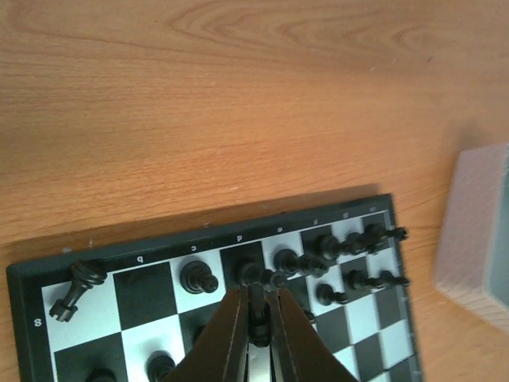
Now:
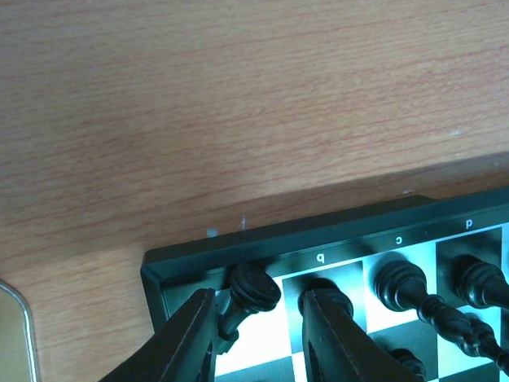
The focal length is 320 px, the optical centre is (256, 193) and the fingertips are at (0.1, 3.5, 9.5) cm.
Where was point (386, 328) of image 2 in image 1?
[193, 309]
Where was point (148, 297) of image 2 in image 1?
[10, 289]
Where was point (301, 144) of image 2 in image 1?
[132, 193]
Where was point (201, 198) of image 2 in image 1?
[60, 226]
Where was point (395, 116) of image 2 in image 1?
[194, 178]
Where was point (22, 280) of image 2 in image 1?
out of view
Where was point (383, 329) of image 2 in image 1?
[191, 310]
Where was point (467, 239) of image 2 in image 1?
[240, 248]
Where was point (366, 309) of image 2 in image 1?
[175, 295]
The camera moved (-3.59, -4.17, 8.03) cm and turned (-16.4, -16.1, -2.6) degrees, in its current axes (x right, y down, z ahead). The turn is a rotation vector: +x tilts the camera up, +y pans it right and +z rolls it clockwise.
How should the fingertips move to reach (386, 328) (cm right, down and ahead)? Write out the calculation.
Match in image 1: (193, 309)
Lens distortion: small
Without the rotation = (193, 309) rotated by (16.4, 16.1, 2.6) degrees = (283, 210)
Shift in y = 210 - 328 = -118 px
Pixels from centre = 210 - 193 = 17 px
Depth = (focal length × move down - pixels from centre × move ahead) / shift = (320 × (-4.17) - 17 × 8.03) / (-118) = (-1334.4 - 136.51) / (-118) = -1470.91 / (-118) = 12.5 cm
Right of the camera = (x - centre x) × depth / focal length = (386 - 256) × 12.5 / 320 = 5.1 cm
Down from the camera = (y - centre y) × depth / focal length = (328 - 193) × 12.5 / 320 = 5.3 cm
From the fingertips = (right, down, depth) - fingertips = (5.1, 5.3, 12.5) - (0.1, 3.5, 9.5) = (5.0, 1.8, 3.0) cm
Would the fingertips close on that exact spot? no
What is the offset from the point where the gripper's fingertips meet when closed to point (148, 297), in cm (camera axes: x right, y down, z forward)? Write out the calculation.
Match in image 1: (10, 289)
Lens distortion: small
Without the rotation = (10, 289) rotated by (16.4, 16.1, 2.6) degrees = (135, 180)
Shift in y = 180 - 297 = -117 px
Pixels from centre = 180 - 193 = -13 px
Depth = (focal length × move down - pixels from centre × move ahead) / shift = (320 × (-4.17) - (-13) × 8.03) / (-117) = (-1334.4 - (-104.39)) / (-117) = -1230.01 / (-117) = 10.5 cm
Right of the camera = (x - centre x) × depth / focal length = (148 - 256) × 10.5 / 320 = -3.5 cm
Down from the camera = (y - centre y) × depth / focal length = (297 - 193) × 10.5 / 320 = 3.4 cm
From the fingertips = (right, down, depth) - fingertips = (-3.5, 3.4, 10.5) - (0.1, 3.5, 9.5) = (-3.6, -0.1, 1.0) cm
Would the fingertips close on that exact spot? maybe
